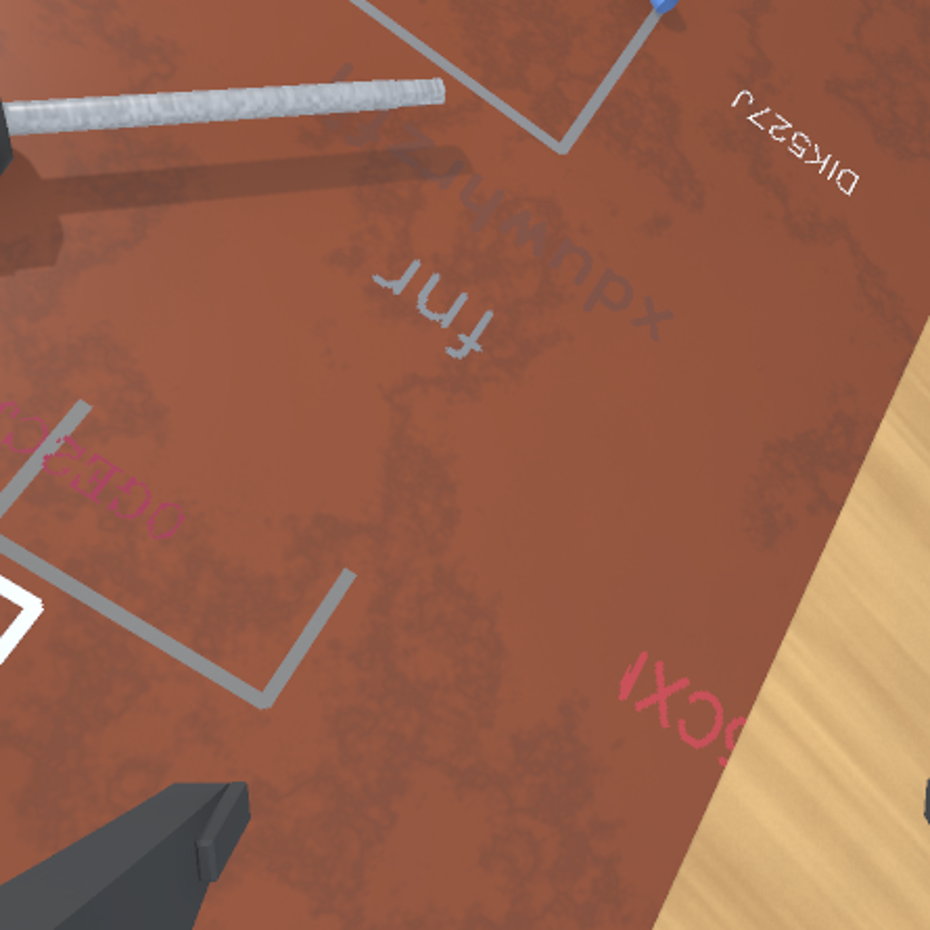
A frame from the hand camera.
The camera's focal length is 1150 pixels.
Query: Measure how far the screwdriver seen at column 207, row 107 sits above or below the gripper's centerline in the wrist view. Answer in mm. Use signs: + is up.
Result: 86
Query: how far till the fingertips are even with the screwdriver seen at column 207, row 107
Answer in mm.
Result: 100
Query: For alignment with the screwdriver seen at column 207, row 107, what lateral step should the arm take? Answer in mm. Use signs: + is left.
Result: 69
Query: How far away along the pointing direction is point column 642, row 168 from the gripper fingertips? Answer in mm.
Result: 147
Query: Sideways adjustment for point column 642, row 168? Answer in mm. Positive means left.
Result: -13
